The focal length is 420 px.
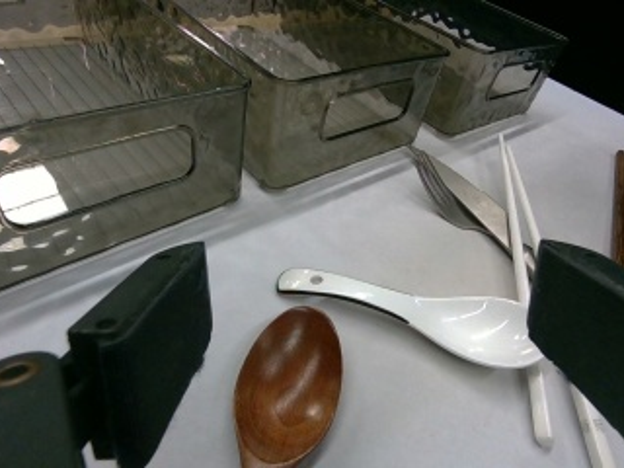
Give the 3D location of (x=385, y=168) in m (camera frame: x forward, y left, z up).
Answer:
(0.315, -0.055, 0.049)

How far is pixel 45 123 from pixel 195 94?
6.1 cm

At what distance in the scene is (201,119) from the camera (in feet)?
0.672

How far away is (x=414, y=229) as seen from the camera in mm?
270

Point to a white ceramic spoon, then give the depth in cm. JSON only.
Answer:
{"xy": [431, 318], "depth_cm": 20.5}

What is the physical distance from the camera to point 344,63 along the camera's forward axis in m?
0.406

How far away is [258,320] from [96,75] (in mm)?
261

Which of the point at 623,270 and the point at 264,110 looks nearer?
the point at 623,270

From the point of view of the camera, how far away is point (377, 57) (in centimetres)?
36.2

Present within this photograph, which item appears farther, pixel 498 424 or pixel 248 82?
pixel 248 82

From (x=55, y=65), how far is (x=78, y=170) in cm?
15.2

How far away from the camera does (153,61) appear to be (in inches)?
11.66

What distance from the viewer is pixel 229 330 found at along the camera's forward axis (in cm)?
19.8

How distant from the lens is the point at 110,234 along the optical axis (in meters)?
0.213

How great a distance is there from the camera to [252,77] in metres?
0.232

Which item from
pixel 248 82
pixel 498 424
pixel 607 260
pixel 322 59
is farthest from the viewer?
pixel 322 59

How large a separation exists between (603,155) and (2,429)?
18.96 inches

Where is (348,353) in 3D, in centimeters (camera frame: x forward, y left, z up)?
(19.8, -1.7, -5.6)
